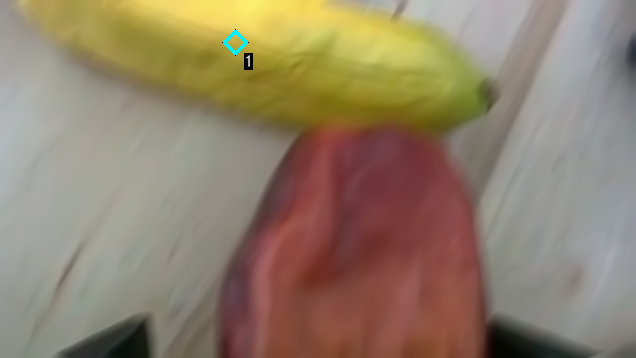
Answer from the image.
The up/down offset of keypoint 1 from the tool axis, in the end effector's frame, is 6.2 centimeters up.
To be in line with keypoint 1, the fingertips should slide 1.8 centimeters to the left.
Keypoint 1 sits 11.0 centimeters from the camera.
